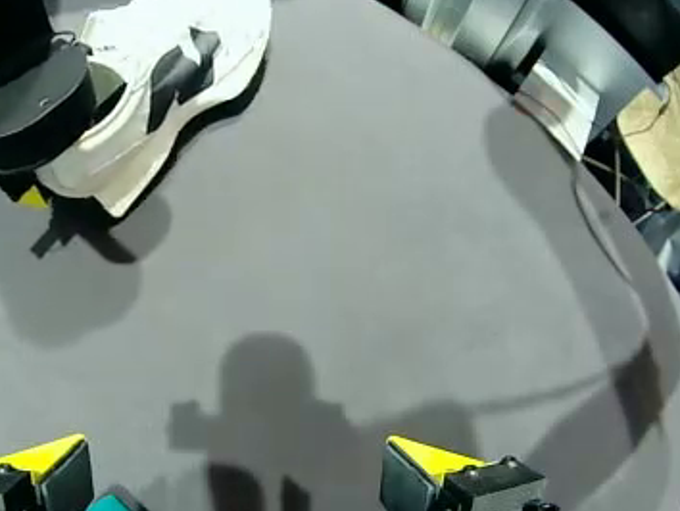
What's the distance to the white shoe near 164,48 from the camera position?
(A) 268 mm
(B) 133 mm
A
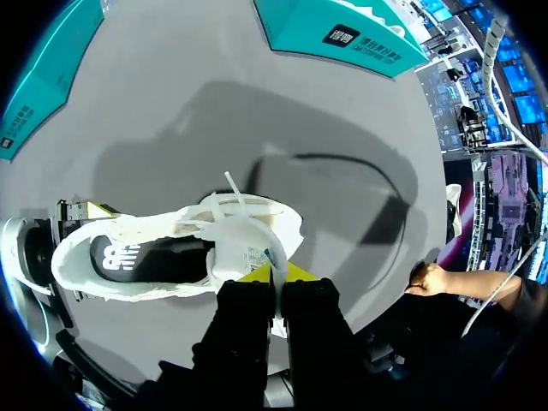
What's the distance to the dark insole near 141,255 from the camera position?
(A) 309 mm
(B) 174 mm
B
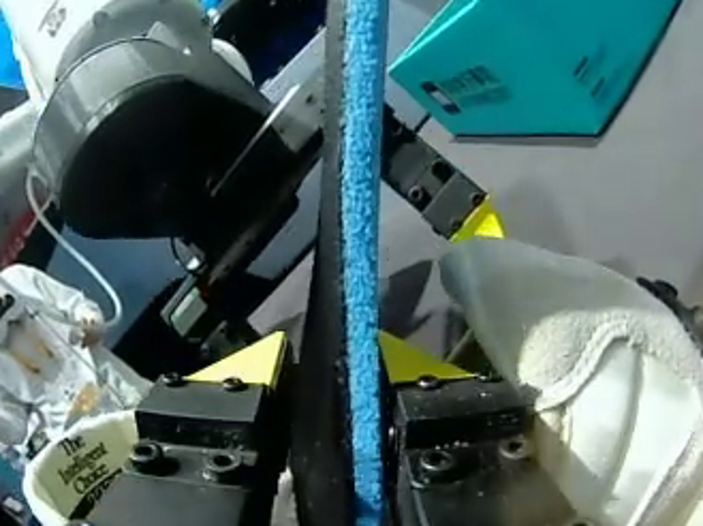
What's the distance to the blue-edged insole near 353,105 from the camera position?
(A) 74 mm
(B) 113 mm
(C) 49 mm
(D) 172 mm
A
